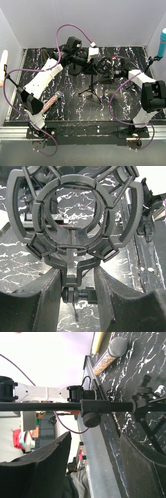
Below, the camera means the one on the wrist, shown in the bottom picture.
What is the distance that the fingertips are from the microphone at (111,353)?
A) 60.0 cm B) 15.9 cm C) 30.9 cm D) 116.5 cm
C)
